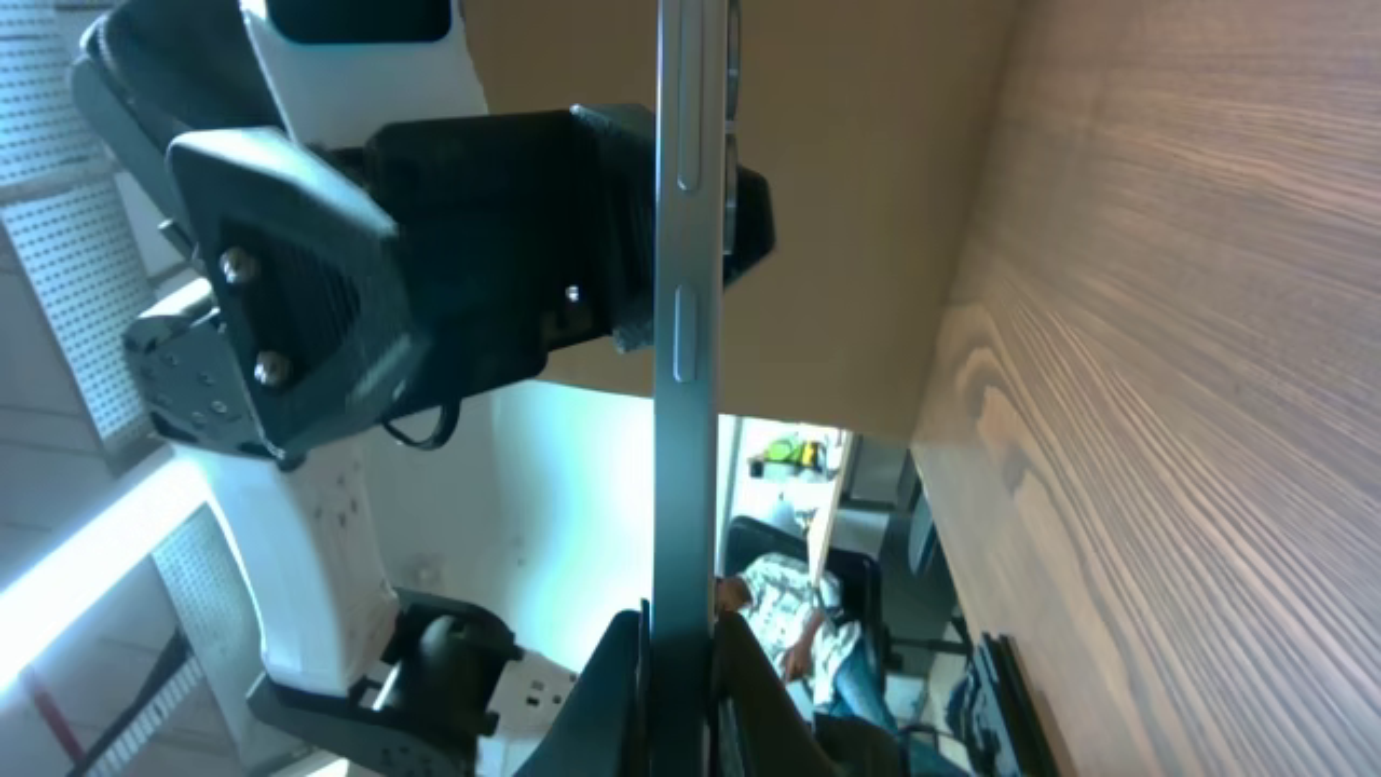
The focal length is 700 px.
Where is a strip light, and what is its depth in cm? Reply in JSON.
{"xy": [83, 568], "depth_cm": 168.4}
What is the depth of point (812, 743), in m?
0.06
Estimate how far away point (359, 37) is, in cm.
16.6
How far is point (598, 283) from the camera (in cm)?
19.2
